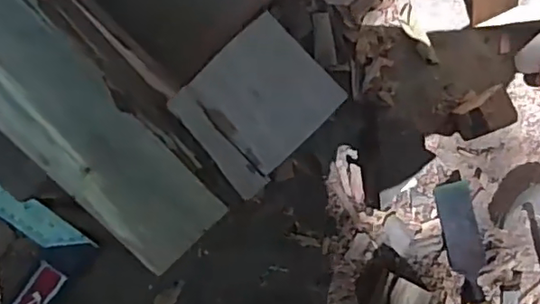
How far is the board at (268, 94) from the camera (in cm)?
29.1
